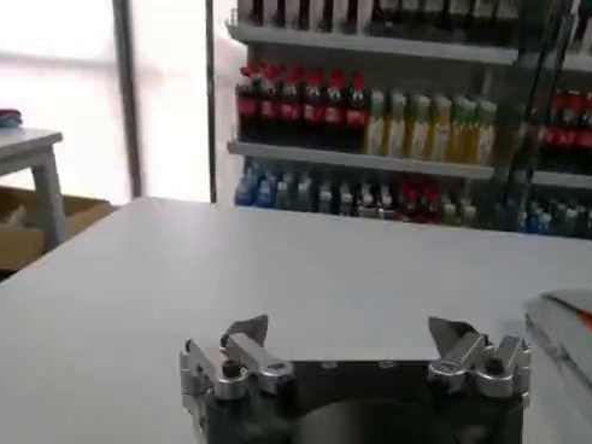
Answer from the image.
**Question:** The spot at pixel (485,159) and the spot at pixel (100,35): which is further from the camera?
(a) the spot at pixel (100,35)
(b) the spot at pixel (485,159)
**Answer:** a

**Question:** What's the camera's distance to the spot at pixel (364,111)?
(a) 8 ft
(b) 4 ft
(c) 15 ft
(d) 28 ft
**Answer:** b

**Question:** Could you check which is nearer to the camera, the spot at pixel (281,280) or the spot at pixel (555,403)?
(a) the spot at pixel (555,403)
(b) the spot at pixel (281,280)
**Answer:** a

**Question:** Given the spot at pixel (573,177) and the spot at pixel (552,337), return the one closer to the camera.
(a) the spot at pixel (552,337)
(b) the spot at pixel (573,177)
**Answer:** a

